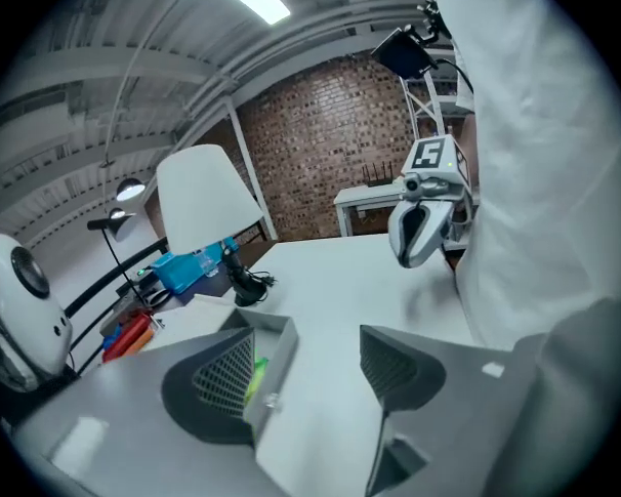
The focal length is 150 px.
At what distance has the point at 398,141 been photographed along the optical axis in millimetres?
1508

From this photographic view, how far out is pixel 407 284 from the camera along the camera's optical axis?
295 mm

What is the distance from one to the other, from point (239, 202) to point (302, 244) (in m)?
0.374

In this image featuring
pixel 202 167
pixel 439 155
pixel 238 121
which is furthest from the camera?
pixel 238 121

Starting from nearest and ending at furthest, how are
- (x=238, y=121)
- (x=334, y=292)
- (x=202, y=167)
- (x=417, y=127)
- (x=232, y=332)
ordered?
1. (x=232, y=332)
2. (x=202, y=167)
3. (x=334, y=292)
4. (x=417, y=127)
5. (x=238, y=121)

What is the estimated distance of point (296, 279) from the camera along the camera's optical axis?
418 mm

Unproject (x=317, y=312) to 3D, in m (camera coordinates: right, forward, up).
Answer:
(0.014, 0.299, -0.129)

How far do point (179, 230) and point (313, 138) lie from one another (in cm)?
210.2

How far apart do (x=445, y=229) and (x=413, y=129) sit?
2.068m

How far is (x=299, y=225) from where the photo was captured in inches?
95.47

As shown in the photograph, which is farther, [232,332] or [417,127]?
[417,127]

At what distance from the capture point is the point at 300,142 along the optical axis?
1.834 meters

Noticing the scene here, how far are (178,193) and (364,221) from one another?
2.063m

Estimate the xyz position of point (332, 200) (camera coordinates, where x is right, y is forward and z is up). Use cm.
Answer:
(30.6, 208.8, 66.9)

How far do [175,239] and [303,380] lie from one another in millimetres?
311

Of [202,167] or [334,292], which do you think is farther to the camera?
[334,292]

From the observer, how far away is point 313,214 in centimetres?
227.6

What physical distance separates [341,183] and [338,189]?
0.079 m

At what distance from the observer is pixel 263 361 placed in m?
0.188

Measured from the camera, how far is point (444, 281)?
0.267m

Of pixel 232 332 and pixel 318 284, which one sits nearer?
pixel 232 332

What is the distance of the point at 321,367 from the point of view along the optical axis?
0.645 ft

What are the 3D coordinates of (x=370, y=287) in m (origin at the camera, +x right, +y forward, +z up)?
(0.131, 0.321, -0.085)
